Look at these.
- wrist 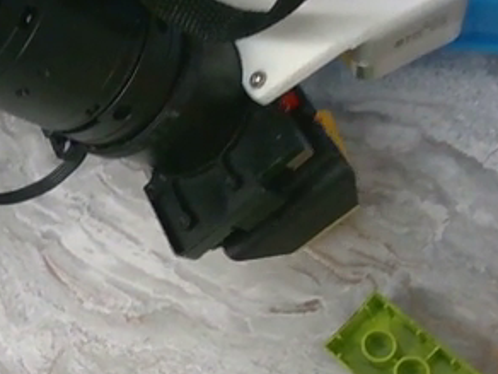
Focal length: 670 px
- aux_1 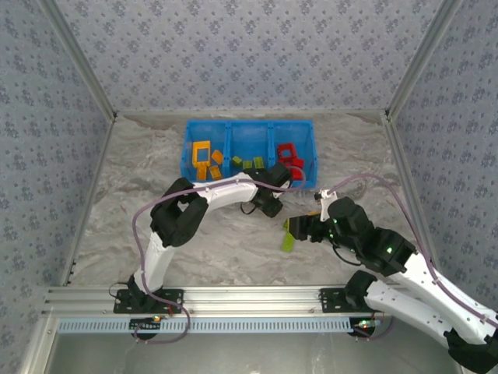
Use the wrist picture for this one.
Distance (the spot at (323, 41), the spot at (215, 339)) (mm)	152
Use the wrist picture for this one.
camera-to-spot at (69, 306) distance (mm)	341
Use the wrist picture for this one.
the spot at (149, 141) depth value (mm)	214
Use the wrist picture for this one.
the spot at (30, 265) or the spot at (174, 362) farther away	spot at (30, 265)
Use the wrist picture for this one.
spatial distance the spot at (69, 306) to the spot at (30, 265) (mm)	39
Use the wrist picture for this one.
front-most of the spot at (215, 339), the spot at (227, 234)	spot at (227, 234)
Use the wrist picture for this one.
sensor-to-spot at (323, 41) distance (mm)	224
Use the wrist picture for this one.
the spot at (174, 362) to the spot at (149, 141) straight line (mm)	138
